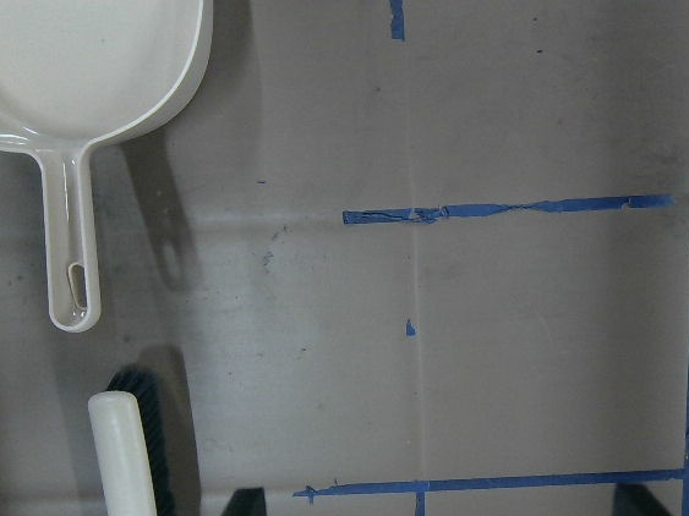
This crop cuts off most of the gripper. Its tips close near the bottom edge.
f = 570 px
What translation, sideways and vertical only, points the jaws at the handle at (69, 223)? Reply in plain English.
In the wrist camera view, aligning the jaws with the handle at (69, 223) takes a move of 235 mm to the left and 85 mm up.
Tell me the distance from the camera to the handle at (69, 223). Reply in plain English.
Along the camera's viewing axis, the handle at (69, 223) is 387 mm out.
